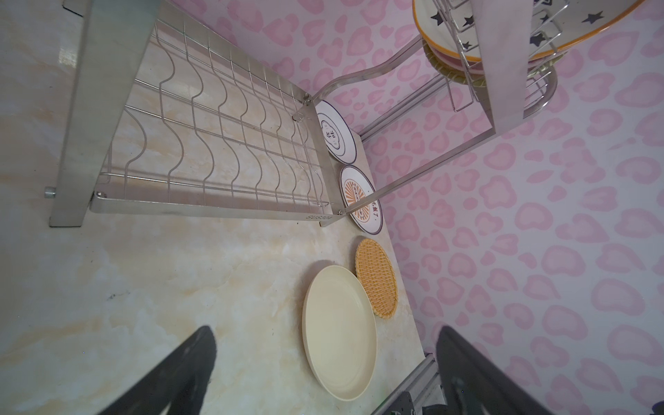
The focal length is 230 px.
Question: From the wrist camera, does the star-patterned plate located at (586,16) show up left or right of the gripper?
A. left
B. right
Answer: B

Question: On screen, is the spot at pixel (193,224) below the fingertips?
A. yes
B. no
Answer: B

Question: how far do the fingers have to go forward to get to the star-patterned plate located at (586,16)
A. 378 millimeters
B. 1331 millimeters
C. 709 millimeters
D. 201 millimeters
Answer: D

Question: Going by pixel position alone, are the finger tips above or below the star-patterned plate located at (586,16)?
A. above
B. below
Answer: B

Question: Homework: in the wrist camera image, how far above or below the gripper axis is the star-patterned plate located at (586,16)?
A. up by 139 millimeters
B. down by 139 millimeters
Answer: A

